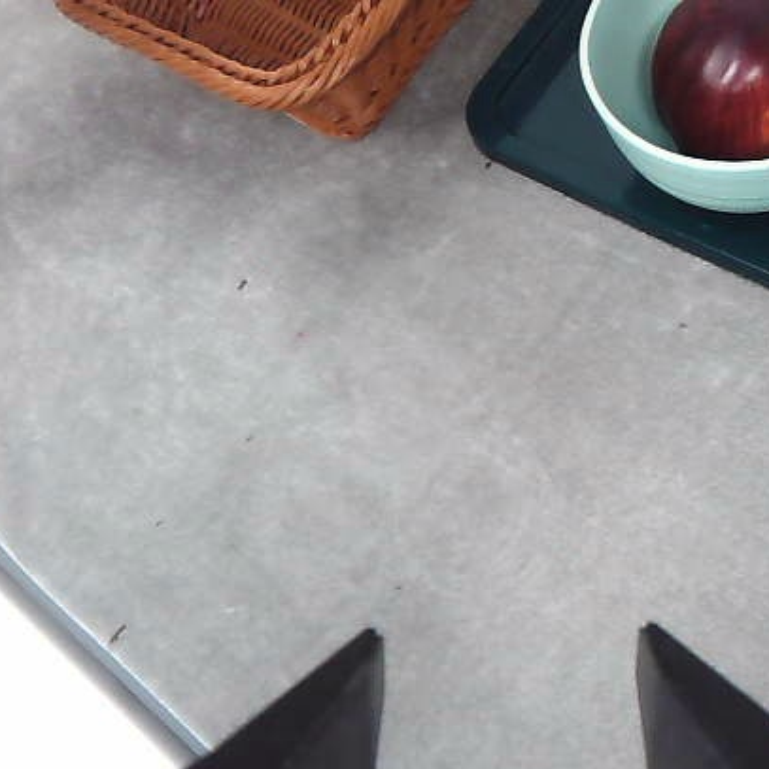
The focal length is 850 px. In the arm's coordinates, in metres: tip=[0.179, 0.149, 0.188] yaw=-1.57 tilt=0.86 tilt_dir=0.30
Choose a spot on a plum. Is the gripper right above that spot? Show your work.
Plum: pixel (737, 78)
Spot straight below the gripper: (670, 763)
Error right in the picture ≈ 0.045 m
Error up in the picture ≈ 0.208 m
Picture right, in the arm's axes = (cos(yaw), sin(yaw)) = (cos(-1.57), sin(-1.57)) = (0.001, -1.000)
Picture up, in the arm's axes = (-sin(yaw), cos(yaw)) = (1.000, 0.001)
Move = error right · picture right + error up · picture up = 0.045 · (0.001, -1.000) + 0.208 · (1.000, 0.001) = (0.208, -0.045) m
New position = tip + move = (0.179, 0.149) + (0.208, -0.045) = (0.387, 0.104) m
Distance to move = √(0.208² + (-0.045)²) = 0.213 m
Lined up (within 0.02 m)? 0.213 ≥ 0.02, so no
